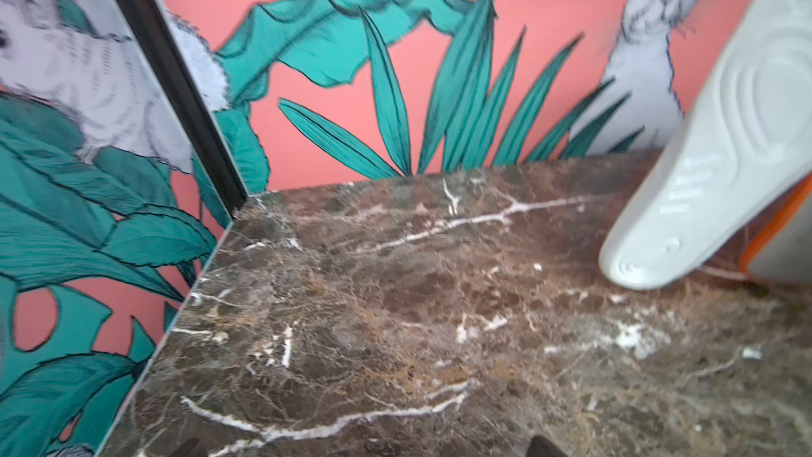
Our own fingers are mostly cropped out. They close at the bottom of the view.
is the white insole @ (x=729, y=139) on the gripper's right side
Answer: Yes.
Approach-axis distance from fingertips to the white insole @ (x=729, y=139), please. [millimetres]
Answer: 114mm.
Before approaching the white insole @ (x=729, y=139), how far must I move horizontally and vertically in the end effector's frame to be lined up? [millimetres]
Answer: Right: 188mm, up: 69mm.
